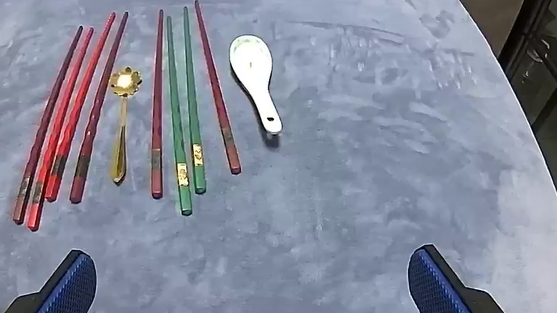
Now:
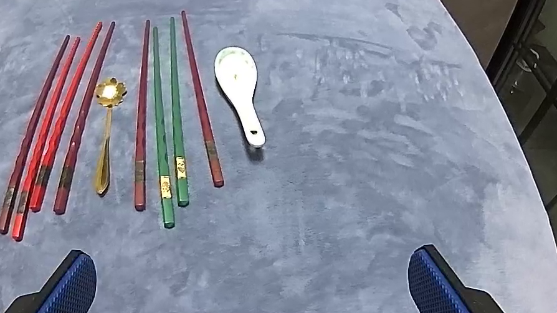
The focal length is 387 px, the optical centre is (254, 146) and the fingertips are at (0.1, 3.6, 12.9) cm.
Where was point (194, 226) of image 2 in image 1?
[210, 212]
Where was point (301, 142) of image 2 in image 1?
[317, 128]
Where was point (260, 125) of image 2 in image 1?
[276, 112]
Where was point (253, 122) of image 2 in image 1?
[269, 109]
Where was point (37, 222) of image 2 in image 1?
[53, 211]
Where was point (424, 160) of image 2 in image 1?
[439, 146]
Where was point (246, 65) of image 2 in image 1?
[261, 53]
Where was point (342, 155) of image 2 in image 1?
[358, 141]
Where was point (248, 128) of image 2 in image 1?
[265, 115]
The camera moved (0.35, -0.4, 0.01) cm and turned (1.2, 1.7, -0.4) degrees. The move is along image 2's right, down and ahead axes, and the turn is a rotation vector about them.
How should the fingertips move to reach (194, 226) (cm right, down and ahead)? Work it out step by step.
Match in image 1: (210, 212)
Lens distortion: small
With the camera's turn undone = (210, 212) rotated by (-1.2, -1.7, 0.4) degrees = (198, 220)
Disparity in y = 220 - 226 = -6 px, too small to triangulate
Depth ~ 26.0 cm
Right of the camera = (x - centre x) * depth / focal length = (194 - 254) * 26.0 / 387 = -4.0 cm
Down from the camera = (y - centre y) * depth / focal length = (226 - 146) * 26.0 / 387 = 5.4 cm
From the fingertips = (right, down, depth) - fingertips = (-4.0, 5.4, 26.0) - (0.1, 3.6, 12.9) = (-4.1, 1.8, 13.1) cm
Between the fingers? no
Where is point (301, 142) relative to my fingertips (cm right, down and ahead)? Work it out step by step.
Match in image 1: (317, 128)
Lens distortion: small
With the camera's turn undone = (317, 128) rotated by (-1.2, -1.7, 0.4) degrees = (305, 137)
Disparity in y = 137 - 142 = -5 px, too small to triangulate
Depth ~ 31.1 cm
Right of the camera = (x - centre x) * depth / focal length = (301 - 254) * 31.1 / 387 = 3.8 cm
Down from the camera = (y - centre y) * depth / focal length = (142 - 146) * 31.1 / 387 = -0.3 cm
From the fingertips = (right, down, depth) - fingertips = (3.8, -0.3, 31.1) - (0.1, 3.6, 12.9) = (3.7, -3.9, 18.2) cm
Between the fingers? no
